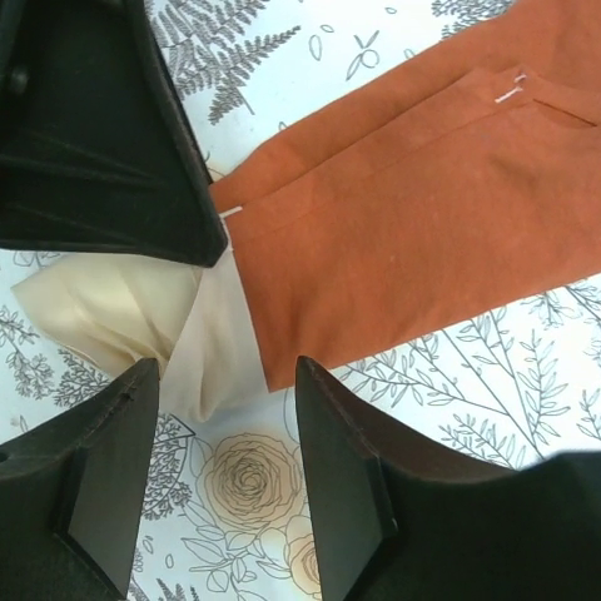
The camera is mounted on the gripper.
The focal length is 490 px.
the rust-brown cloth seen at (460, 188) distance along gripper axis: 6 cm
the floral table cover seen at (523, 382) side-to-side offset from the fingertips: right by 11 cm
fingertip-to-rust-brown cloth seen at (460, 188) lateral offset: right by 8 cm
